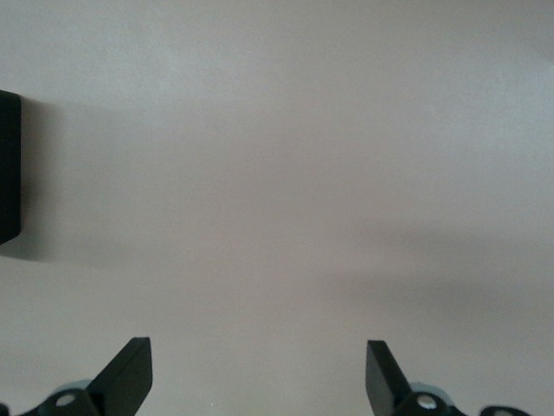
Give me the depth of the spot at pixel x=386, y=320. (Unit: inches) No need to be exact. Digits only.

23

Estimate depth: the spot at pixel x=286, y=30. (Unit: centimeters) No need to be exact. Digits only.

51

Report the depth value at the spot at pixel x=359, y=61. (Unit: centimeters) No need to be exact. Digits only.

51

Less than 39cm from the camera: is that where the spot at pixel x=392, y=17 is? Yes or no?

no

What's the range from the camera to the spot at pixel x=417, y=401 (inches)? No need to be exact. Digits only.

4

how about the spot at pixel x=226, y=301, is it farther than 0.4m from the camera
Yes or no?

yes

